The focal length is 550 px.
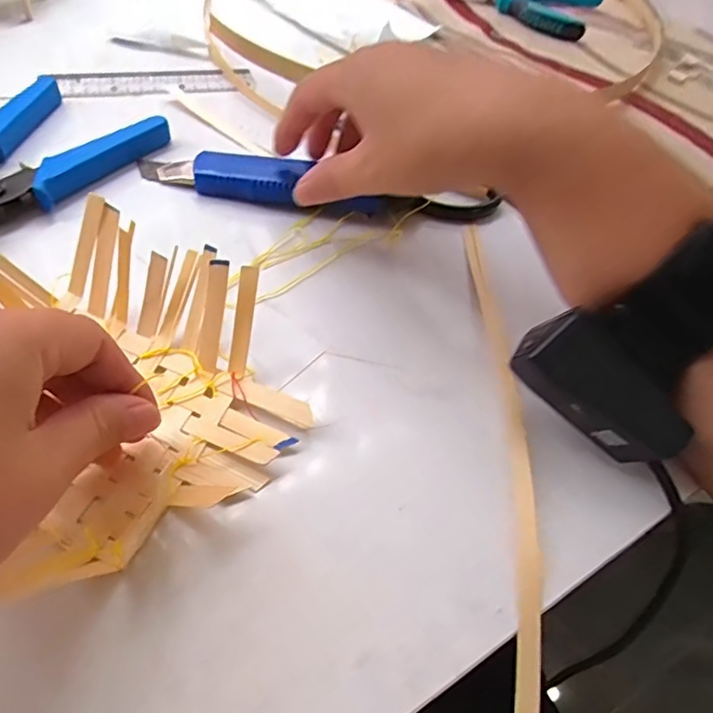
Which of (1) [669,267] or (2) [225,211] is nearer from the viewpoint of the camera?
(1) [669,267]

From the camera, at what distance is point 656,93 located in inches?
19.46

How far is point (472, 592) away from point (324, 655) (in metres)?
0.062

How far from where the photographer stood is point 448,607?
8.14 inches

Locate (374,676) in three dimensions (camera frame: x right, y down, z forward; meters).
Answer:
(0.006, 0.113, 0.188)

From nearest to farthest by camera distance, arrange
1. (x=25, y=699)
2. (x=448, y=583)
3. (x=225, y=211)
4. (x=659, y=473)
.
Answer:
(x=25, y=699), (x=448, y=583), (x=659, y=473), (x=225, y=211)

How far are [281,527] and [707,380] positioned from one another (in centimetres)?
17.6

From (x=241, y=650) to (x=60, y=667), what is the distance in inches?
2.43

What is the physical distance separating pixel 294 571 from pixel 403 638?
4.7 cm

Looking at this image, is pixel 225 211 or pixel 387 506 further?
pixel 225 211

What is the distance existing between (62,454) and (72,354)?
3.2 centimetres

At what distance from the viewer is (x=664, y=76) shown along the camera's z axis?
0.504m

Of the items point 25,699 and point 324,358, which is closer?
point 25,699

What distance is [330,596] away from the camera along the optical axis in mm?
203

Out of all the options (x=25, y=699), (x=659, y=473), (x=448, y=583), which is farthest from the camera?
(x=659, y=473)

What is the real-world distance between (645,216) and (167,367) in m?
0.206

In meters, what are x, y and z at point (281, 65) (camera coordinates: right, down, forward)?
(-0.057, -0.214, 0.423)

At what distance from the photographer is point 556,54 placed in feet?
1.672

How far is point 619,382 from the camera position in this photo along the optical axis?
23.6cm

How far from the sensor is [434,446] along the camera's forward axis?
9.87 inches

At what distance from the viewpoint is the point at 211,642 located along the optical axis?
0.188 meters

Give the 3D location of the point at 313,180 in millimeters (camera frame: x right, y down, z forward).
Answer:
(-23, -91, 295)

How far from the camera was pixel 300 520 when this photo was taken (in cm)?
21.9
